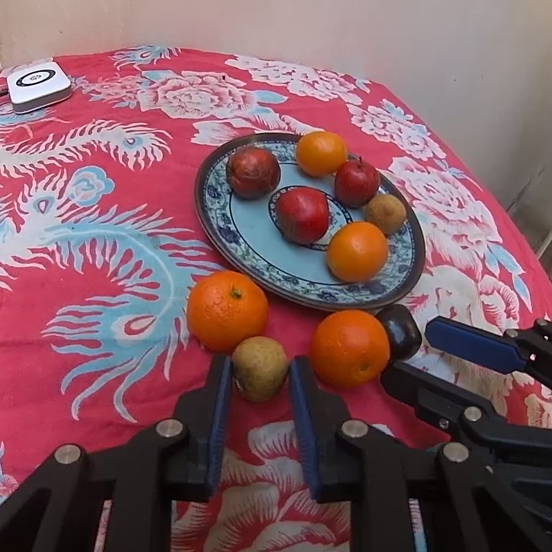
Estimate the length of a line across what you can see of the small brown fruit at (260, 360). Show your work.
Actual span ≈ 2.5 cm
Edge pixels: (257, 335), (265, 400)
Span in the image = sqrt((265 - 257)^2 + (400 - 335)^2) = 65 px
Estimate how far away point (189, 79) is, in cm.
29.9
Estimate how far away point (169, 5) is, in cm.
28.8
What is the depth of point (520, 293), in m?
0.225
